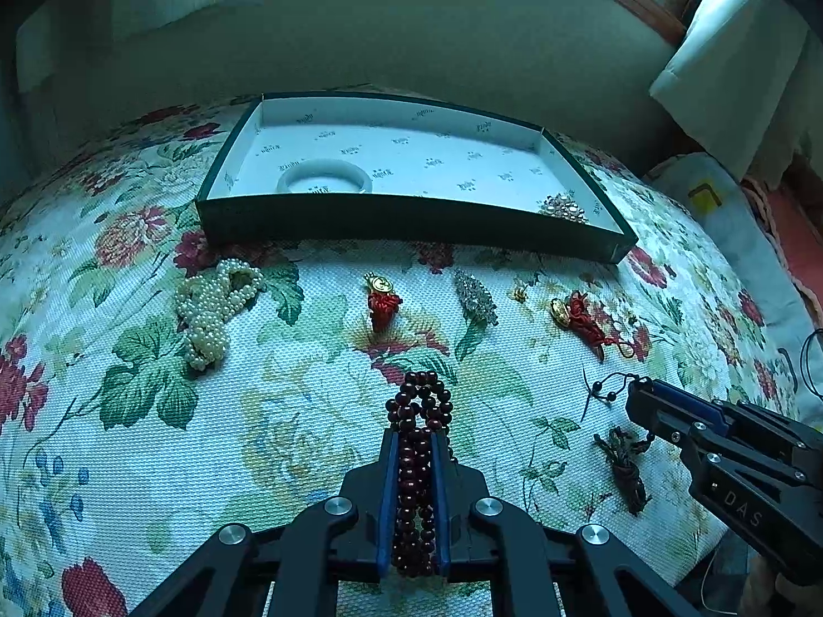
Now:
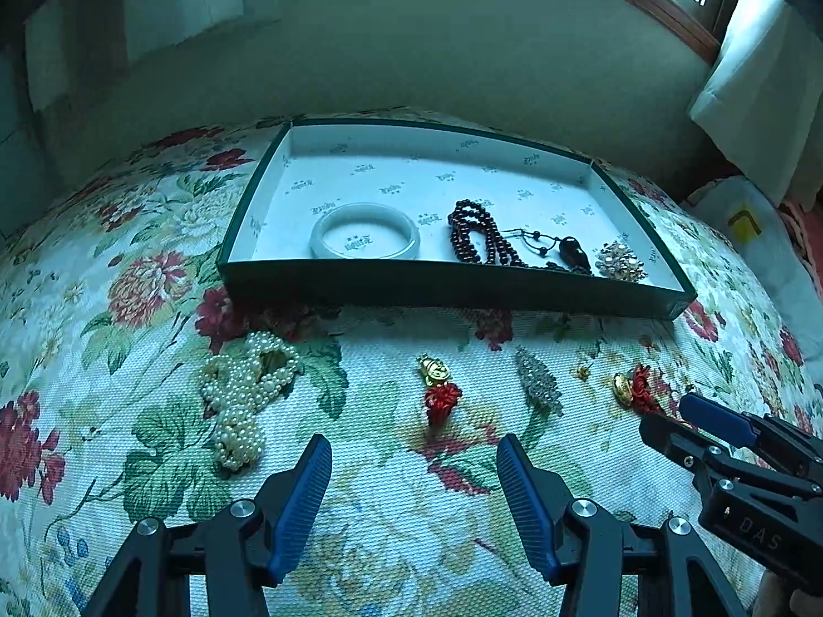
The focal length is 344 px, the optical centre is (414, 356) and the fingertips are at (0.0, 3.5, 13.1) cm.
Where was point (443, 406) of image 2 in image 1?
[384, 310]
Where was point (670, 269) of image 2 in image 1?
[613, 218]
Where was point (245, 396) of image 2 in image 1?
[214, 305]
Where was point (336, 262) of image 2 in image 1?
[297, 196]
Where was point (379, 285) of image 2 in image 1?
[334, 217]
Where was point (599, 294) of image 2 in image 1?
[537, 230]
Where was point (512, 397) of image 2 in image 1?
[451, 310]
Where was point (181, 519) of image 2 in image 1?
[150, 420]
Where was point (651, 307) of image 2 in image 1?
[593, 249]
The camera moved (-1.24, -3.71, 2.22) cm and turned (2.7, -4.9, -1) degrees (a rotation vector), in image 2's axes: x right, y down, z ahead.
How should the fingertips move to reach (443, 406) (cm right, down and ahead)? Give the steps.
Match in image 1: (384, 310)
Lens distortion: small
With the camera's turn undone = (384, 310) rotated by (-2.7, 4.9, 1) degrees = (414, 326)
Shift in y = 326 - 406 = -80 px
Pixels from centre = 326 - 356 = -30 px
Depth = (focal length * move down - pixels from centre * move ahead) / shift = (344 * (-3.71) - (-30) * 2.22) / (-80) = (-1276.24 - (-66.6)) / (-80) = -1209.64 / (-80) = 15.1 cm
Right of the camera = (x - centre x) * depth / focal length = (443 - 414) * 15.1 / 344 = 1.3 cm
Down from the camera = (y - centre y) * depth / focal length = (406 - 356) * 15.1 / 344 = 2.2 cm
From the fingertips = (right, down, depth) - fingertips = (1.3, 2.2, 15.1) - (0.0, 3.5, 13.1) = (1.3, -1.3, 2.0) cm
Between the fingers? no
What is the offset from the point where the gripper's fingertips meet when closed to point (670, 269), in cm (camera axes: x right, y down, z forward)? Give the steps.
Match in image 1: (613, 218)
Lens distortion: too large to triangulate
Depth by eye ≈ 22.8 cm
Right of the camera ≈ 22.1 cm
Down from the camera ≈ -7.5 cm
From the fingertips = (right, down, depth) - fingertips = (22.1, -7.5, 22.8) - (0.0, 3.5, 13.1) = (22.1, -11.0, 9.7) cm
Between the fingers? no
